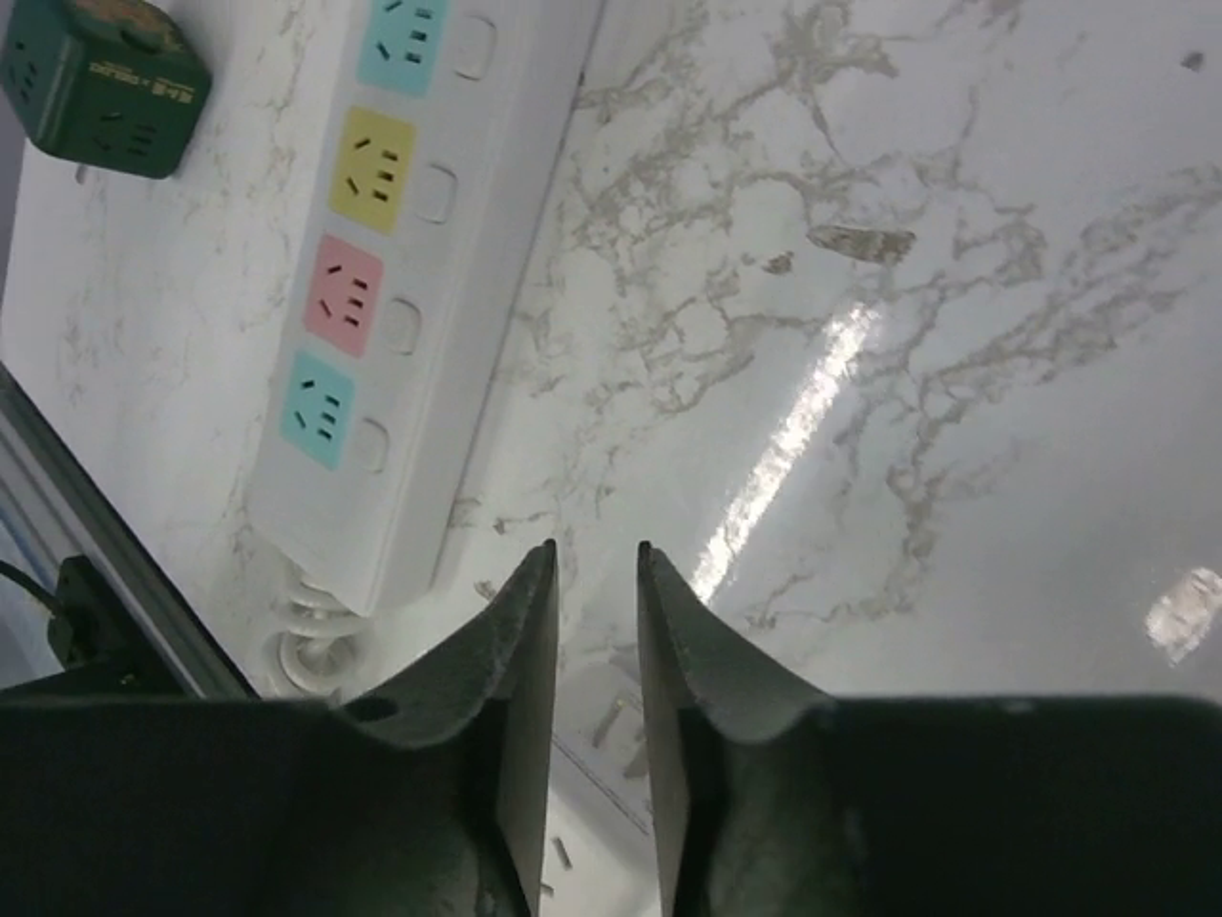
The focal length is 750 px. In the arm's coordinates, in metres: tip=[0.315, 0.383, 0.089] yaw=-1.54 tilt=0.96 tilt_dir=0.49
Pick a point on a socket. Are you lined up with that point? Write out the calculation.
Socket: at (375, 144)
Where the gripper would land, going straight down: (741, 522)
Error right in the picture ≈ -0.108 m
Error up in the picture ≈ 0.117 m
Picture right, in the arm's axes = (cos(yaw), sin(yaw)) = (cos(-1.54), sin(-1.54)) = (0.031, -1.000)
Picture up, in the arm's axes = (-sin(yaw), cos(yaw)) = (1.000, 0.031)
Move = error right × picture right + error up × picture up = -0.108 × (0.031, -1.000) + 0.117 × (1.000, 0.031) = (0.114, 0.112) m
Target = tip + move = (0.315, 0.383) + (0.114, 0.112) = (0.429, 0.495) m
Distance to move = √(0.114² + 0.112²) = 0.160 m
Lined up (within 0.02 m)? 0.160 ≥ 0.02, so no
